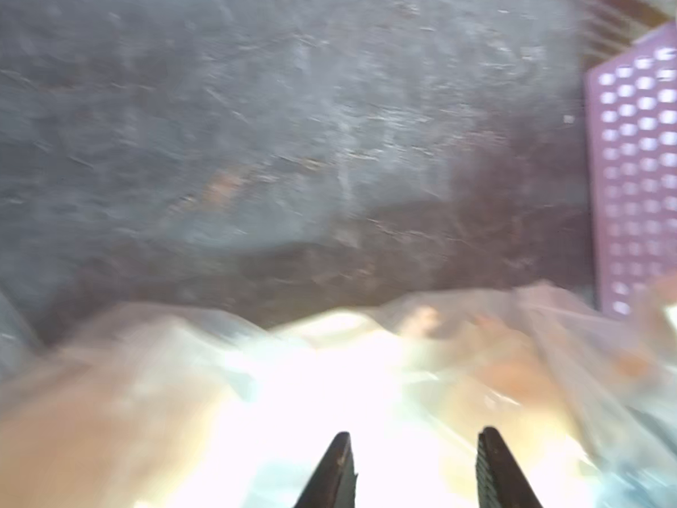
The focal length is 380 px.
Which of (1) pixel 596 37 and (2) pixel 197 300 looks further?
(1) pixel 596 37

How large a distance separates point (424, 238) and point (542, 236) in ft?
0.36

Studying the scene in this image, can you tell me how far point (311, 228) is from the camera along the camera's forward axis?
21.1 cm

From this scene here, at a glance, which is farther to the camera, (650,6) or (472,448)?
(650,6)

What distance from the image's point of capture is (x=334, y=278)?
0.21m

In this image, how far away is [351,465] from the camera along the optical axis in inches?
3.68

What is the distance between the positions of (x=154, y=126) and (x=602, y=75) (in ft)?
1.06

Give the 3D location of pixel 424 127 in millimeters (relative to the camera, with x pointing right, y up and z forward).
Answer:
(56, 77, 236)

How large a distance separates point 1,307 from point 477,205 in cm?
23.7

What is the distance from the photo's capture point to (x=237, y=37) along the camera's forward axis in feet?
0.66

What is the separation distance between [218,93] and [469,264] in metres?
0.17

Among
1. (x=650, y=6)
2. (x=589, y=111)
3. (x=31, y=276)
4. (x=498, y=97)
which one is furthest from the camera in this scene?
(x=650, y=6)

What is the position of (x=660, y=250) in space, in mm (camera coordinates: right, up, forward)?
(234, 1, 238)

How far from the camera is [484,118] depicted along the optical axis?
9.99 inches

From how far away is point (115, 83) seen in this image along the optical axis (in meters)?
0.18

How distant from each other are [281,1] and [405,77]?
0.258 feet

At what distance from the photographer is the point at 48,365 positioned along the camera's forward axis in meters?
0.18

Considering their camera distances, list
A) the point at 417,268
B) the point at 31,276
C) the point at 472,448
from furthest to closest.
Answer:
1. the point at 417,268
2. the point at 472,448
3. the point at 31,276

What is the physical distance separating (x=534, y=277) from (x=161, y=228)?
23.9 centimetres

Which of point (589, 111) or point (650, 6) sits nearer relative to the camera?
point (589, 111)

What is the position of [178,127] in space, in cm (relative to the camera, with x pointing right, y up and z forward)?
(-7.0, 5.5, 19.1)

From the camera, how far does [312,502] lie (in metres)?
0.08

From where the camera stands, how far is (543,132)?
27.4 cm
